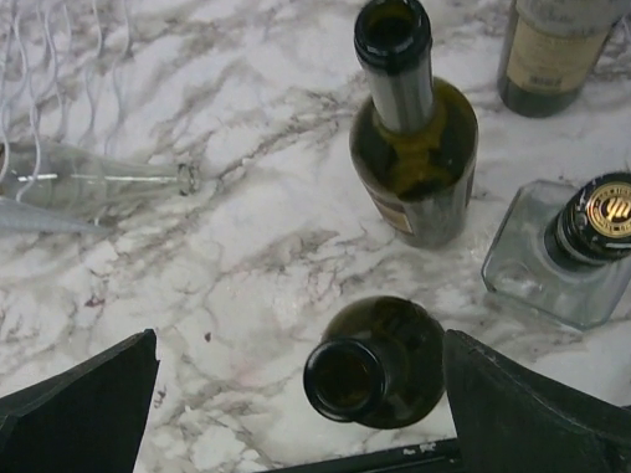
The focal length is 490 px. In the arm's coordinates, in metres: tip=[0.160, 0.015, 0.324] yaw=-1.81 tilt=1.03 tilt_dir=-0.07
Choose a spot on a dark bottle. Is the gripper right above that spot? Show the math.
Dark bottle: at (375, 374)
Spot straight below the gripper: (316, 343)
Error right in the picture ~ 0.020 m
Error up in the picture ~ -0.011 m
Picture right, in the arm's axes = (cos(yaw), sin(yaw)) = (cos(-1.81), sin(-1.81)) = (-0.237, -0.972)
Picture up, in the arm's axes = (-sin(yaw), cos(yaw)) = (0.972, -0.237)
Move = error right * picture right + error up * picture up = 0.020 * (-0.237, -0.972) + (-0.011) * (0.972, -0.237) = (-0.015, -0.017) m
Target = tip + move = (0.160, 0.015) + (-0.015, -0.017) = (0.145, -0.002) m
Length of the move = sqrt((-0.015)**2 + (-0.017)**2) = 0.023 m
Lined up (within 0.02 m)? 0.023 >= 0.02, so no
